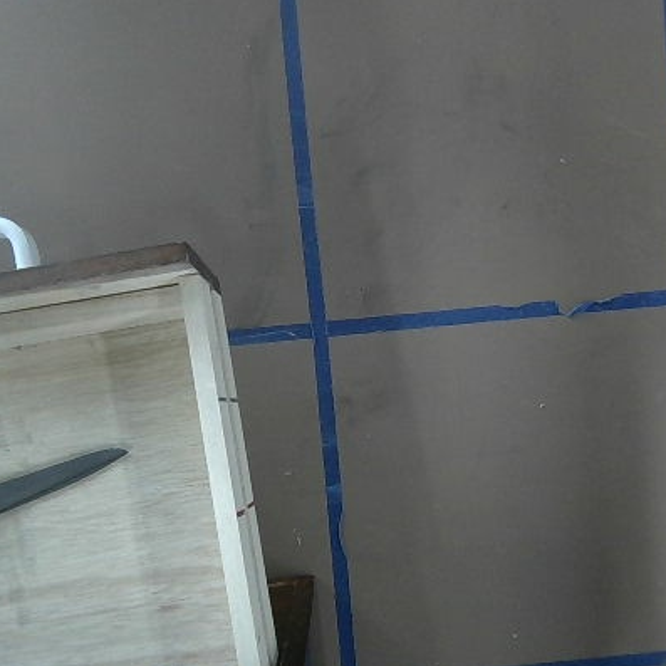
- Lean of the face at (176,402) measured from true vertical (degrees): 83°
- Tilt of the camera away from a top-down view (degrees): 2°
